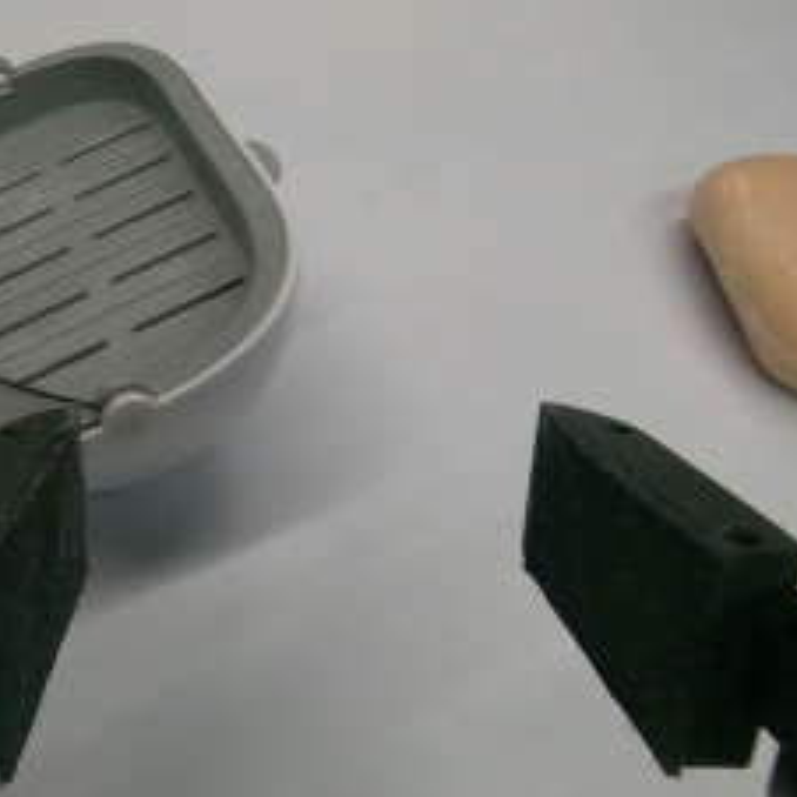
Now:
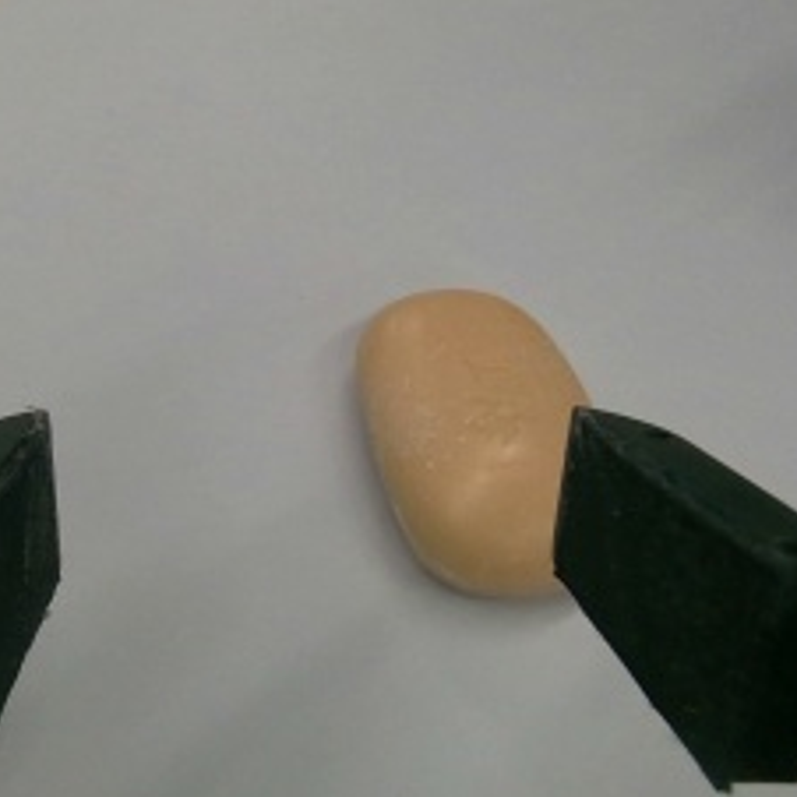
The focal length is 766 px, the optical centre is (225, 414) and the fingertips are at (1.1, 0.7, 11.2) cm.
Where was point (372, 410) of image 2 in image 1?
[722, 235]
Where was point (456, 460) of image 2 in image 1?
out of view
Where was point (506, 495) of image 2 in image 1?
out of view
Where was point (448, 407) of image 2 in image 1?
out of view
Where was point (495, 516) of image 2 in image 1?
out of view
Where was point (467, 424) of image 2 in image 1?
out of view
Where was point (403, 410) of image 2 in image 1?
[762, 230]
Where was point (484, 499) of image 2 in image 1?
out of view
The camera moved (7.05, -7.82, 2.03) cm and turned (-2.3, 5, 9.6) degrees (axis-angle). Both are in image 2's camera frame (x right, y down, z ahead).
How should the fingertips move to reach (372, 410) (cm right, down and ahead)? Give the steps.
In image 1: (722, 235)
Lens distortion: small
Corrected for the turn = (722, 235) rotated by (2.3, -5, -9.6) degrees = (600, 140)
Disparity in y = 140 - 410 = -270 px
Pixels from centre = 140 - 414 = -274 px
Depth = (focal length × move down - pixels from centre × move ahead) / disparity = (766 × (-7.82) - (-274) × 2.03) / (-270) = (-5990.12 - (-556.22)) / (-270) = -5433.9 / (-270) = 20.1 cm
Right of the camera = (x - centre x) × depth / focal length = (372 - 225) × 20.1 / 766 = 3.9 cm
Down from the camera = (y - centre y) × depth / focal length = (410 - 414) × 20.1 / 766 = -0.1 cm
Offset = (right, down, depth) - fingertips = (3.9, -0.1, 20.1) - (1.1, 0.7, 11.2) = (2.8, -0.8, 8.9) cm
Would the fingertips close on that exact spot? no
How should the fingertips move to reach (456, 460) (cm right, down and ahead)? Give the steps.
In image 1: out of view, so can't triangulate
Depth ≈ 18.1 cm
Right of the camera = (x - centre x) × depth / focal length = (456 - 225) × 18.1 / 766 = 5.5 cm
Down from the camera = (y - centre y) × depth / focal length = (460 - 414) × 18.1 / 766 = 1.1 cm
Offset = (right, down, depth) - fingertips = (5.5, 1.1, 18.1) - (1.1, 0.7, 11.2) = (4.4, 0.4, 6.9) cm
Would the fingertips close on that exact spot? no
